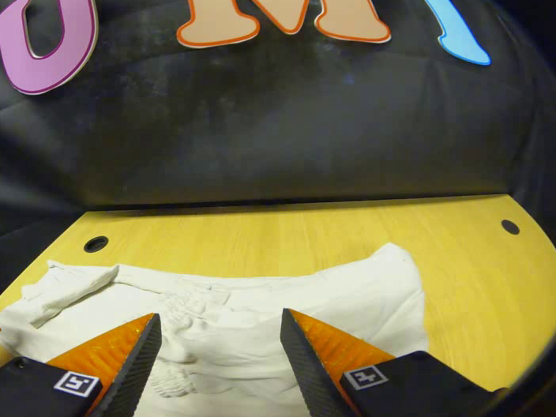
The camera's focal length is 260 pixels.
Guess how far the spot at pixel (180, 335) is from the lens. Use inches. 8.7 in.
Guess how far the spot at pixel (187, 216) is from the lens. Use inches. 20.1 in.
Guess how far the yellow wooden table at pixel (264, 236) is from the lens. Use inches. 17.6 in.
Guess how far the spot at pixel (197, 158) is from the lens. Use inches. 16.5 in.
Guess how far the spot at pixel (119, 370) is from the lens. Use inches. 2.8 in.
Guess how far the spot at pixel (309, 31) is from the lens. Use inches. 12.0 in.
